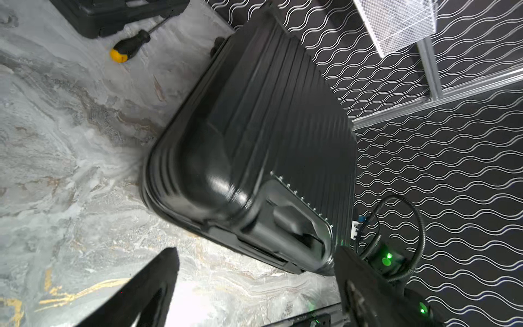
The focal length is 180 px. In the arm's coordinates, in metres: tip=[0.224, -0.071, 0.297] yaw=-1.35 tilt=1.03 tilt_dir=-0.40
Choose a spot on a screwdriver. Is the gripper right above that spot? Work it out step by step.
Screwdriver: at (128, 47)
Where the gripper would land: (133, 232)
Error right in the image ~ -0.061 m
Error up in the image ~ 0.288 m
Image right, in the arm's axes = (cos(yaw), sin(yaw)) = (cos(-1.35), sin(-1.35)) = (0.219, -0.976)
Image up, in the arm's axes = (-sin(yaw), cos(yaw)) = (0.976, 0.219)
Move = error right * image right + error up * image up = -0.061 * (0.219, -0.976) + 0.288 * (0.976, 0.219) = (0.268, 0.123) m
Target = tip + move = (0.224, -0.071) + (0.268, 0.123) = (0.492, 0.052) m
Length of the move = sqrt(0.268**2 + 0.123**2) = 0.295 m
Lined up (within 0.02 m)? 0.295 >= 0.02, so no
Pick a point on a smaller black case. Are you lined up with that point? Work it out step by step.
Smaller black case: at (97, 18)
Where the gripper would land: (133, 232)
Error right in the image ~ -0.105 m
Error up in the image ~ 0.285 m
Image right, in the arm's axes = (cos(yaw), sin(yaw)) = (cos(-1.35), sin(-1.35)) = (0.219, -0.976)
Image up, in the arm's axes = (-sin(yaw), cos(yaw)) = (0.976, 0.219)
Move = error right * image right + error up * image up = -0.105 * (0.219, -0.976) + 0.285 * (0.976, 0.219) = (0.255, 0.165) m
Target = tip + move = (0.224, -0.071) + (0.255, 0.165) = (0.479, 0.094) m
Length of the move = sqrt(0.255**2 + 0.165**2) = 0.304 m
Lined up (within 0.02 m)? 0.304 >= 0.02, so no
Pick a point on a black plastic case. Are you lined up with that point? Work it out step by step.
Black plastic case: at (249, 167)
Where the gripper would land: (133, 232)
Error right in the image ~ 0.049 m
Error up in the image ~ 0.068 m
Image right, in the arm's axes = (cos(yaw), sin(yaw)) = (cos(-1.35), sin(-1.35)) = (0.219, -0.976)
Image up, in the arm's axes = (-sin(yaw), cos(yaw)) = (0.976, 0.219)
Move = error right * image right + error up * image up = 0.049 * (0.219, -0.976) + 0.068 * (0.976, 0.219) = (0.077, -0.033) m
Target = tip + move = (0.224, -0.071) + (0.077, -0.033) = (0.301, -0.104) m
Length of the move = sqrt(0.077**2 + (-0.033)**2) = 0.084 m
Lined up (within 0.02 m)? 0.084 >= 0.02, so no
